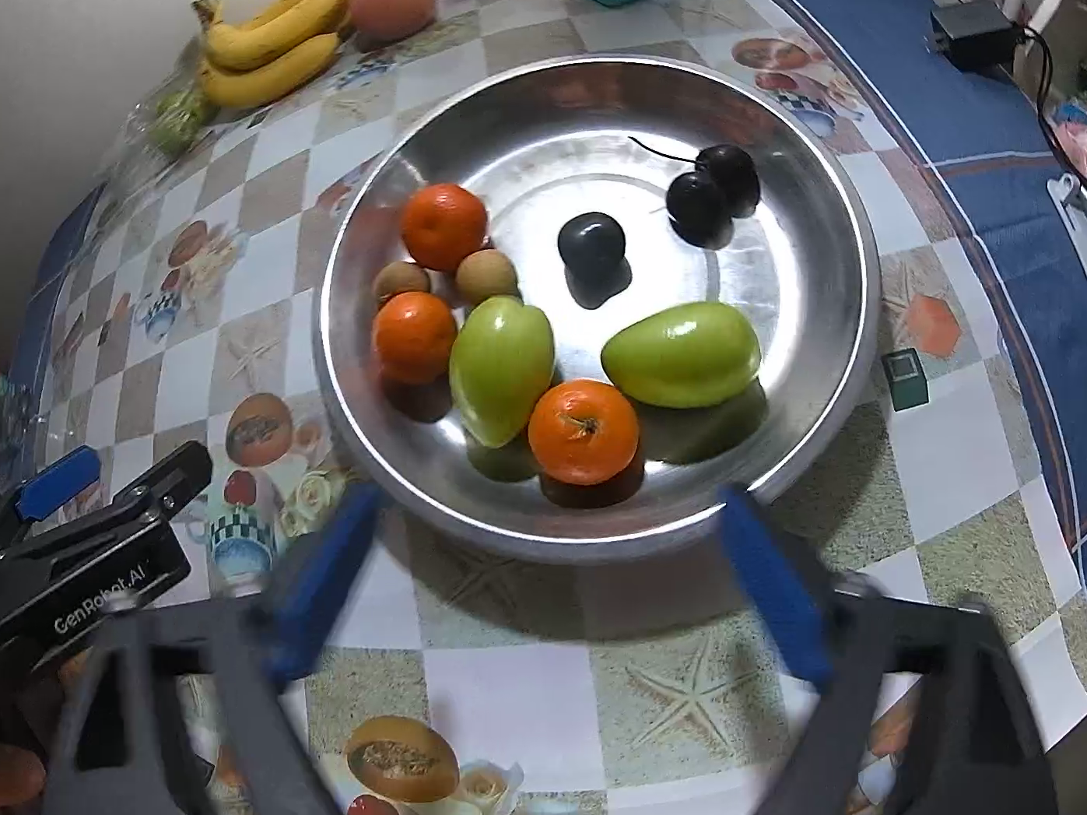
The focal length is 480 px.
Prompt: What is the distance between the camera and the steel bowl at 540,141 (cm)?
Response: 23.6 cm.

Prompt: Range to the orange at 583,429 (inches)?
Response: 6.1 in.

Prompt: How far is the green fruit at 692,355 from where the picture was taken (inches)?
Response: 6.0 in.

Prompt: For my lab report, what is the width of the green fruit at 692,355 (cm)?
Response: 3.6 cm.

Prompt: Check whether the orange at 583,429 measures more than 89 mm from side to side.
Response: No.

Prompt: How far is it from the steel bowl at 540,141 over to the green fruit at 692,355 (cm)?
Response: 15.1 cm.

